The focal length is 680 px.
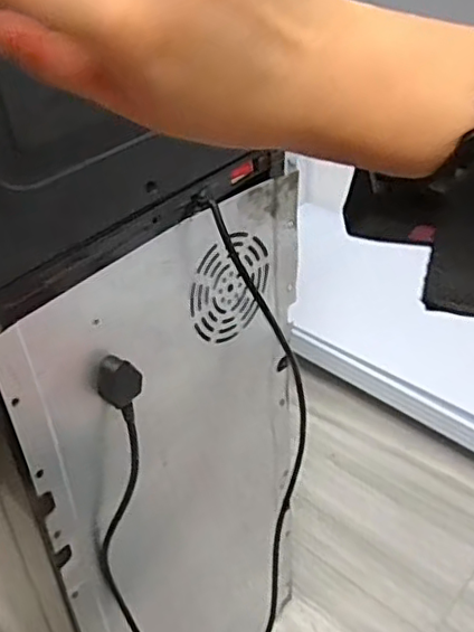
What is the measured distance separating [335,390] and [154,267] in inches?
34.13

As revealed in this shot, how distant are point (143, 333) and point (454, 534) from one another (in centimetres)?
80.6

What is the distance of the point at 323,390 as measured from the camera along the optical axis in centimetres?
134.9

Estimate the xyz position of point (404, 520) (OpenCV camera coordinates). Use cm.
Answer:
(27.6, 33.7, 116.1)

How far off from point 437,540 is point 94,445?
76.2 cm

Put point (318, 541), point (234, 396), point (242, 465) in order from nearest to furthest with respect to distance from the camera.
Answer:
1. point (234, 396)
2. point (242, 465)
3. point (318, 541)

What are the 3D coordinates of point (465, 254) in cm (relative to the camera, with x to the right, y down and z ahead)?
(7.5, -2.0, 22.5)

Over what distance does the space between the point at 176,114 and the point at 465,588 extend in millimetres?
1050

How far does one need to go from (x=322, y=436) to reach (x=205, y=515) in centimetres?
57.0

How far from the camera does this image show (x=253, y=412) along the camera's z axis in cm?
74.5

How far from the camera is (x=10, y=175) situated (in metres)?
0.403

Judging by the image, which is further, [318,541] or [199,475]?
[318,541]

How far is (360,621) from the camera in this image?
1.025 meters

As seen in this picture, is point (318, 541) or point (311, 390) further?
point (311, 390)

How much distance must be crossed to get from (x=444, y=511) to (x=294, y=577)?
0.284 metres

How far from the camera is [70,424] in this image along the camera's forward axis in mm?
514

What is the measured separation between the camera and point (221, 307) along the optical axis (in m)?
0.604

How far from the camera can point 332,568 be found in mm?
1091

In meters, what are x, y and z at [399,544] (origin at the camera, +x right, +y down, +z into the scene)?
(0.261, 0.365, 1.129)

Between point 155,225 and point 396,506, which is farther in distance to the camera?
point 396,506

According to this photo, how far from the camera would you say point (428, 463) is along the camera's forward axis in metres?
1.241

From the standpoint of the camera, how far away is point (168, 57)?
0.578 ft

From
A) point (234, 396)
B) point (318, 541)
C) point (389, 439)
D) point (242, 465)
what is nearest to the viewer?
point (234, 396)
